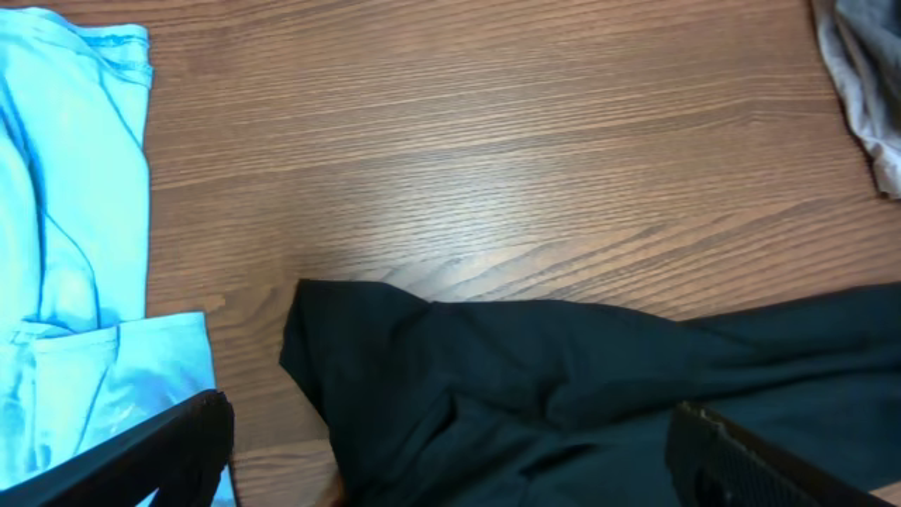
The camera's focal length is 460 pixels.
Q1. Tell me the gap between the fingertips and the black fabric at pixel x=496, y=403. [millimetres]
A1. 287

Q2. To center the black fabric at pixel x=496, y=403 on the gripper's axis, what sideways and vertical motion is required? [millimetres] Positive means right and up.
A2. 36, -197

